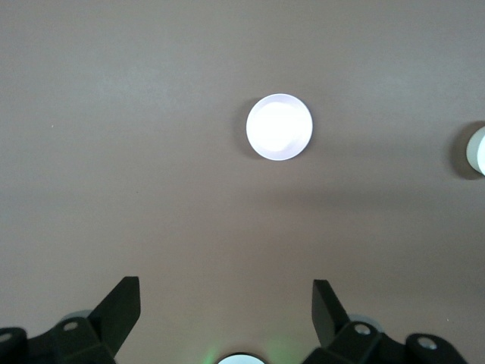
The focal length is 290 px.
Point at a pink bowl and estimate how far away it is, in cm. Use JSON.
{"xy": [279, 127], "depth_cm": 57.5}
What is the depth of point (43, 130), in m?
0.575
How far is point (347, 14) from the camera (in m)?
0.529
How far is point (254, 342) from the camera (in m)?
0.680
